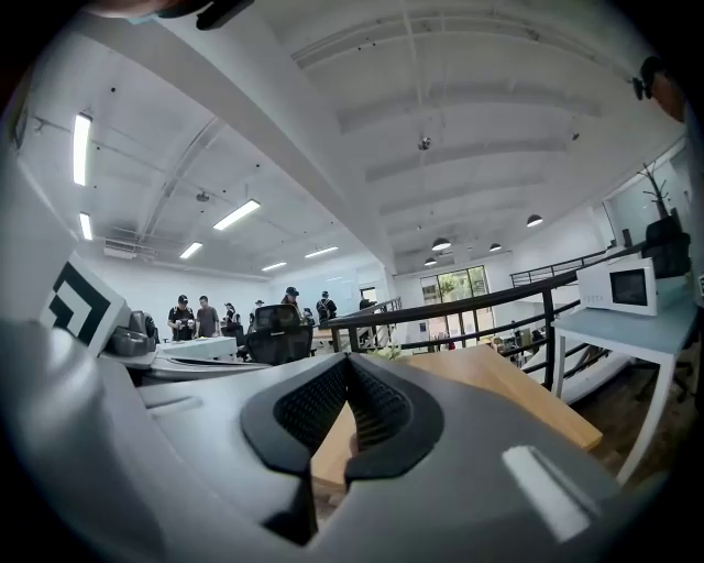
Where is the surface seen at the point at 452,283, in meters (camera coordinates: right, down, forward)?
(3.957, 0.259, 5.973)

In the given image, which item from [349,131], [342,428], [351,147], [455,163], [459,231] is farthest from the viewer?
[459,231]

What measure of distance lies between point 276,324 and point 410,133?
349.5cm

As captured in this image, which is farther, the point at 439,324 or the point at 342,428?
the point at 439,324

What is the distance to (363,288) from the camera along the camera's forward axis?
19.812ft

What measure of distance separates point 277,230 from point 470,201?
20.967 ft

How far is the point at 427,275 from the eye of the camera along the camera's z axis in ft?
20.891

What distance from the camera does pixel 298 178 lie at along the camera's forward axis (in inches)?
49.98

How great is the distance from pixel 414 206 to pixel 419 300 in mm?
3574

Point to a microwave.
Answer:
(617, 284)

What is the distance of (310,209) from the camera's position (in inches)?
172.78

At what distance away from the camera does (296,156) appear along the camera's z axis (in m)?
1.038

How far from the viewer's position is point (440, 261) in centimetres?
631.9

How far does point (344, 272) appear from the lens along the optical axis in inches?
248.86

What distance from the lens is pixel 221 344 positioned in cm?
236.3

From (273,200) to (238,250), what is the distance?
3.340 metres

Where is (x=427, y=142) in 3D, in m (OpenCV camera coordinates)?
(0.968, -1.727, 1.691)

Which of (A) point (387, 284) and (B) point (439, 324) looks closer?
(A) point (387, 284)
